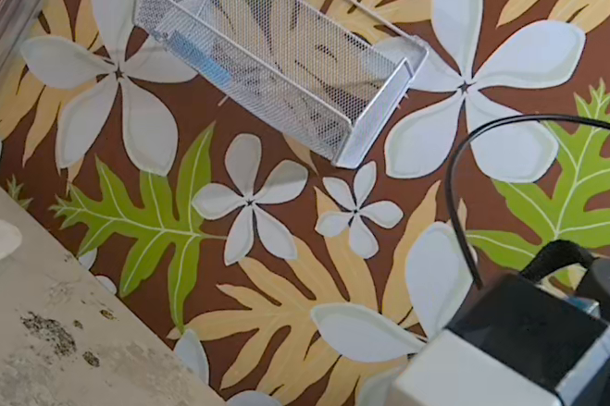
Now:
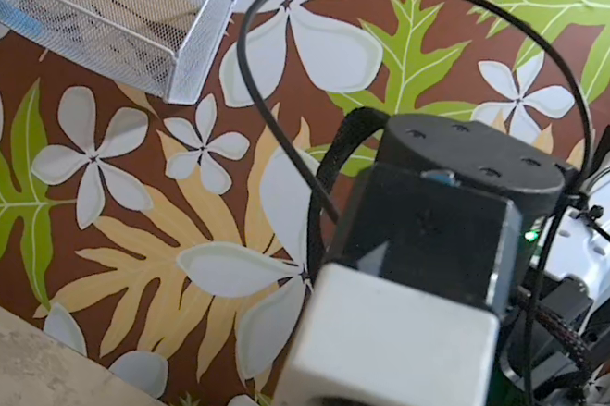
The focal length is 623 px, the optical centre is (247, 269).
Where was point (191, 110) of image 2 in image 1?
[351, 173]
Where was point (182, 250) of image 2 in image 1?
[318, 304]
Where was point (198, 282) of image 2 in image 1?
[327, 338]
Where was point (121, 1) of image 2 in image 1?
[303, 63]
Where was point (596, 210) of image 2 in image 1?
out of view
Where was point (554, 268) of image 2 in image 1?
out of view
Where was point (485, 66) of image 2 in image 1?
out of view
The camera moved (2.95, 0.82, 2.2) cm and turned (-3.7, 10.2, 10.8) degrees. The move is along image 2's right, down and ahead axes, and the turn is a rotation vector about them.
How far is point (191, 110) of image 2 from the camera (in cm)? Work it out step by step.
In image 1: (351, 173)
Lens distortion: small, but non-square pixels can throw off triangulation
Depth by eye ≈ 68.8 cm
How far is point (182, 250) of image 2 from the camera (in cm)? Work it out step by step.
In image 1: (318, 304)
Lens distortion: small
Without the rotation = (318, 304) rotated by (3.7, -10.2, -10.8) degrees = (209, 260)
Shift in x = 209 - 182 = 27 px
Pixels from centre = 209 - 247 = -38 px
Depth = (focal length × move right - pixels from centre × move ahead) / shift = (623 × 2.95 - (-38) × 2.2) / 27 = (1837.85 - (-83.6)) / 27 = 1921.45 / 27 = 71.2 cm
